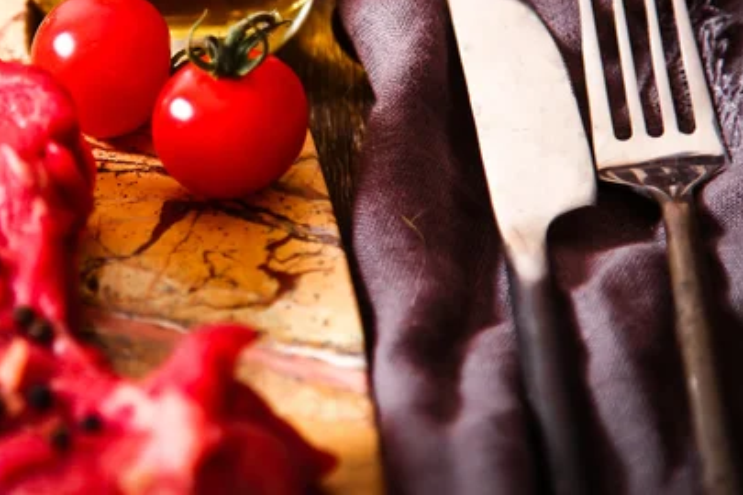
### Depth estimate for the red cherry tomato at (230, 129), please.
The depth is 36.1 cm.

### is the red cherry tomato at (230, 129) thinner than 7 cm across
Yep

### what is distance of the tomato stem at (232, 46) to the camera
The depth is 36.1 cm.

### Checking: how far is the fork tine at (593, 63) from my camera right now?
39.8 cm from the camera.

